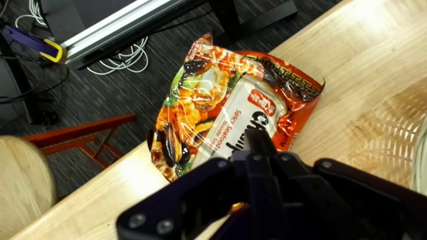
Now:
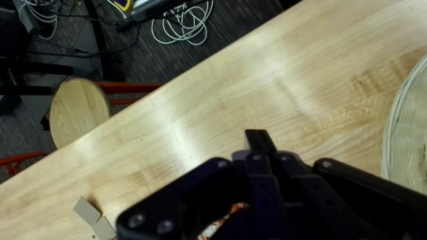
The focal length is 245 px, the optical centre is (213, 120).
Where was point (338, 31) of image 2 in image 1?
[324, 75]
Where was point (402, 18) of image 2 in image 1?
[387, 57]
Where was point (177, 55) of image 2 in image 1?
[118, 85]
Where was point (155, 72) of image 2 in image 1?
[96, 106]
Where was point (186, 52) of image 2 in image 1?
[128, 81]
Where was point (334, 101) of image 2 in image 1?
[334, 150]
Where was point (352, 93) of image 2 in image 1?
[352, 139]
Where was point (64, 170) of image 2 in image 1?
out of view
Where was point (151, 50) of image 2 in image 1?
[87, 83]
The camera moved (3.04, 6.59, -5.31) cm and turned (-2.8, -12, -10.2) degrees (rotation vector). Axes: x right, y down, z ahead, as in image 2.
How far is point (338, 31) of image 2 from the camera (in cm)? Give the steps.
Same point in image 1: (324, 75)
Lens distortion: small
With the camera's turn undone = (324, 75) rotated by (2.8, 12, 10.2) degrees = (403, 84)
Parallax in x = 403 - 338 = 65 px
Pixels from centre = 403 - 213 = 190 px
Depth = (focal length · move right - pixels from centre · move ahead) / parallax = (245 · 3.04 - 190 · (-5.31)) / 65 = (744.8 - (-1008.9)) / 65 = 1753.7 / 65 = 27.0 cm
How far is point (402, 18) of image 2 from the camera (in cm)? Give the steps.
Same point in image 1: (387, 57)
Lens distortion: small
With the camera's turn undone = (387, 57) rotated by (2.8, 12, 10.2) degrees = (495, 74)
Parallax in x = 495 - 402 = 93 px
Pixels from centre = 495 - 213 = 282 px
Depth = (focal length · move right - pixels from centre · move ahead) / parallax = (245 · 3.04 - 282 · (-5.31)) / 93 = (744.8 - (-1497.42)) / 93 = 2242.22 / 93 = 24.1 cm
